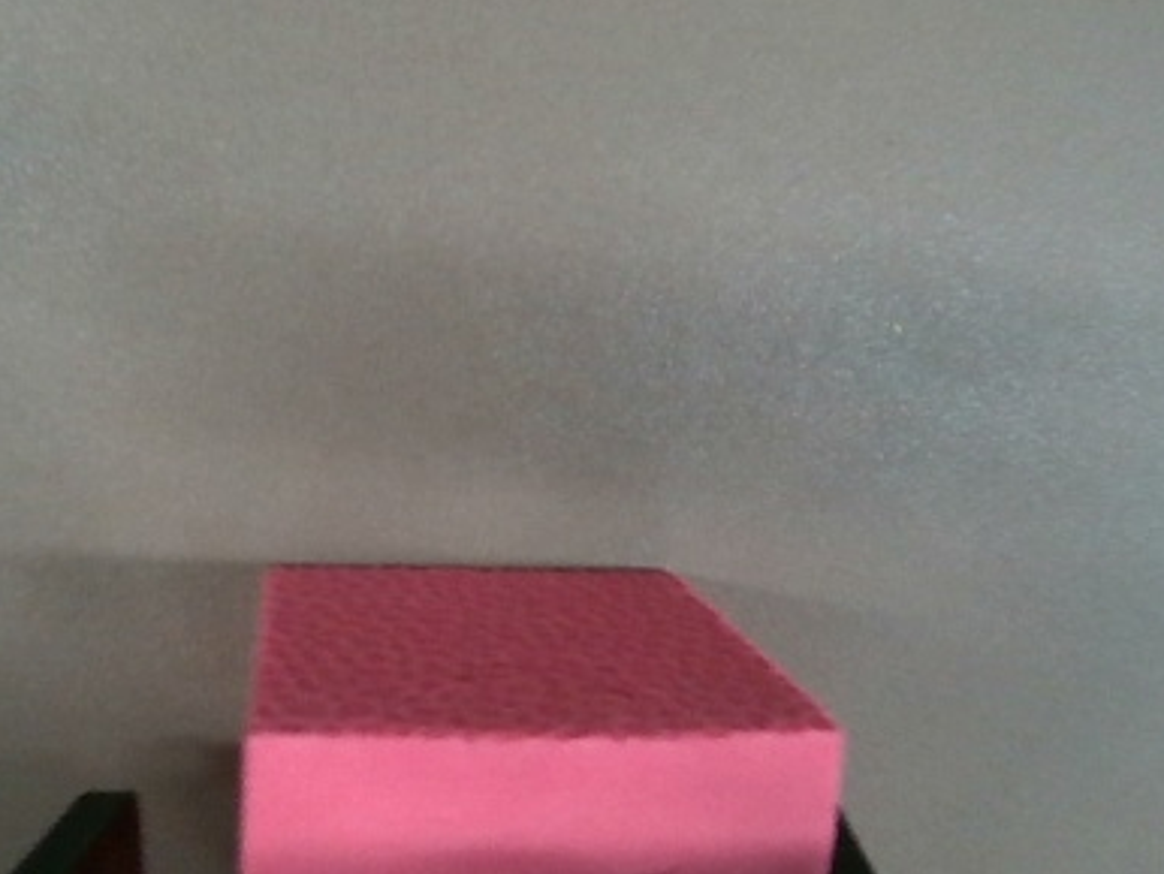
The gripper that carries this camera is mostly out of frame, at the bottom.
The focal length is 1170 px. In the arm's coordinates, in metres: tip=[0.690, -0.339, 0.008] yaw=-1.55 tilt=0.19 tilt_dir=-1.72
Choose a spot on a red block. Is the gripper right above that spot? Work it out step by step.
Red block: pixel (541, 839)
Where the gripper would land: (457, 870)
Gap right in the image ~ 0.003 m
Gap up in the image ~ 0.027 m
Image right, in the arm's axes = (cos(yaw), sin(yaw)) = (cos(-1.55), sin(-1.55)) = (0.021, -1.000)
Image up, in the arm's axes = (-sin(yaw), cos(yaw)) = (1.000, 0.021)
Move = gap right * image right + gap up * image up = 0.003 * (0.021, -1.000) + 0.027 * (1.000, 0.021) = (0.027, -0.002) m
Goal = tip + move = (0.690, -0.339) + (0.027, -0.002) = (0.717, -0.341) m
Distance to move = sqrt(0.027**2 + (-0.002)**2) = 0.027 m
Lined up (within 0.02 m)? 0.027 >= 0.02, so no
